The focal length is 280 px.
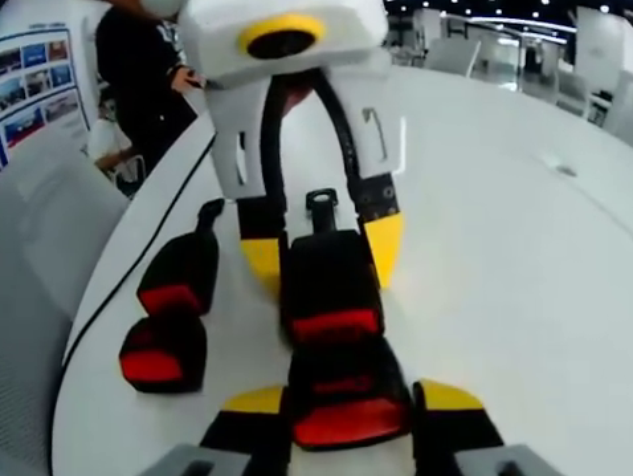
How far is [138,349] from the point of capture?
0.12 meters

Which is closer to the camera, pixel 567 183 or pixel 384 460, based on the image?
pixel 384 460

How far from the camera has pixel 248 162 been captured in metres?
0.14

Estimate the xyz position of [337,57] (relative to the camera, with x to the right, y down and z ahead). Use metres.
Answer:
(0.007, -0.078, 0.102)

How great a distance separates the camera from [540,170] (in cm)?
26.6

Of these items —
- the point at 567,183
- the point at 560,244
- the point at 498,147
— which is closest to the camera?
the point at 560,244

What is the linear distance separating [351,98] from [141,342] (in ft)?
0.54

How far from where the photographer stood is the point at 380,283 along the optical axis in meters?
0.16

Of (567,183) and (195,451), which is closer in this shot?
(195,451)

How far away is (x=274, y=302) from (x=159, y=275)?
8.0 centimetres

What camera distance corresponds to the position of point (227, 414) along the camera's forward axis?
2.96 inches

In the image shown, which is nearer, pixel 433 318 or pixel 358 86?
pixel 358 86

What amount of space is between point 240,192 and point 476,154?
1.010ft

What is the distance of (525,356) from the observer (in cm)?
11.0

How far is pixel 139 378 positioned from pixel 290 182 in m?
0.24

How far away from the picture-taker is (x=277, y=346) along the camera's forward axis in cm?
14.7

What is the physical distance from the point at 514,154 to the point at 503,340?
0.31m

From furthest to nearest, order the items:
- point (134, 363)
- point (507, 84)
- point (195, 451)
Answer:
point (507, 84) → point (134, 363) → point (195, 451)

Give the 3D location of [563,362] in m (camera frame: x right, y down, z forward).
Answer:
(0.137, 0.067, 0.098)

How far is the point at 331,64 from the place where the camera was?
0.11 m

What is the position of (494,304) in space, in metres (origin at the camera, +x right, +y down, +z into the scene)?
(0.107, 0.039, 0.141)

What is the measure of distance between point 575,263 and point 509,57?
19.804 feet

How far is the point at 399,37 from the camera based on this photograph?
451.9 centimetres
